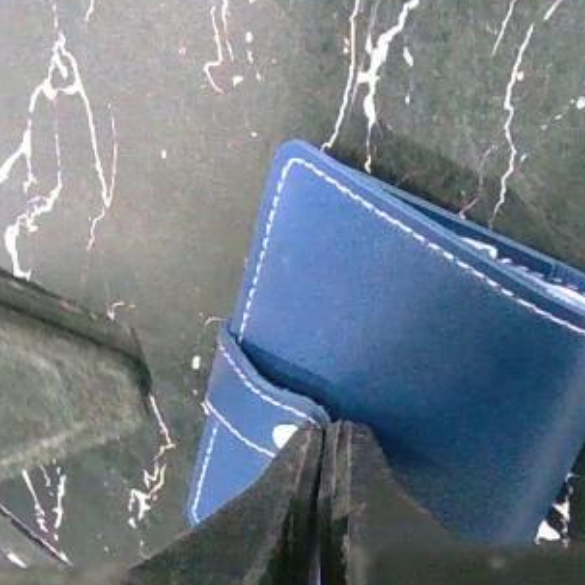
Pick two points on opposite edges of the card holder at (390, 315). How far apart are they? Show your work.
Real span ≈ 7.6 cm
Edge pixels: (225, 321), (563, 478)
Span in the image = √((563 − 225)² + (478 − 321)²) = 373 px
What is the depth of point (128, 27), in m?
0.17
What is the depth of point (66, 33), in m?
0.18
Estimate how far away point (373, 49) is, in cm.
14.0
